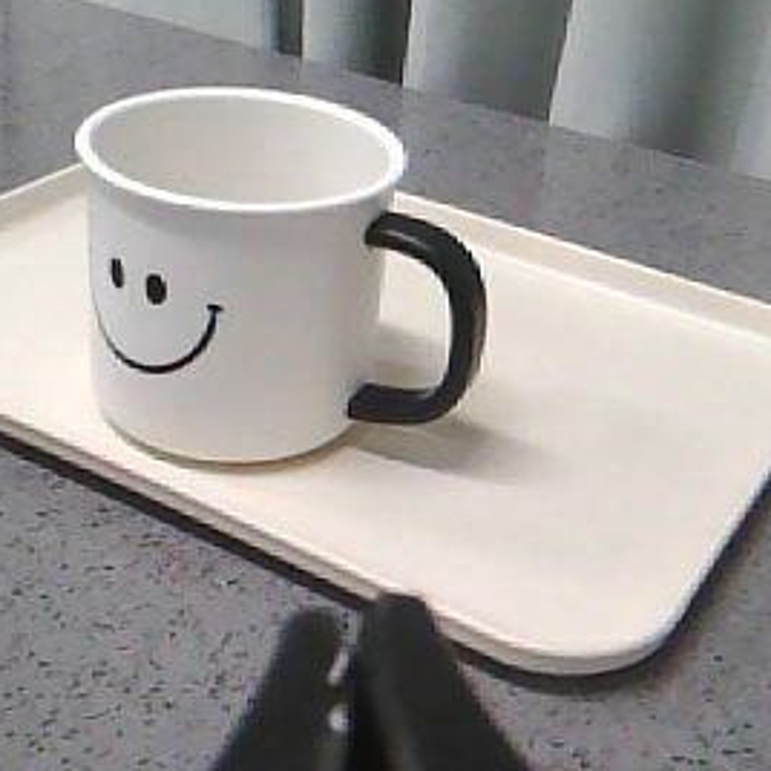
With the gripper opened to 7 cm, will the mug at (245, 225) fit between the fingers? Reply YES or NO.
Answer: NO.
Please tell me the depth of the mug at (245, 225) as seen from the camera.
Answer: It's about 36.7 cm away.
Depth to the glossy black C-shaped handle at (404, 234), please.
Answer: It's 38.8 cm away.
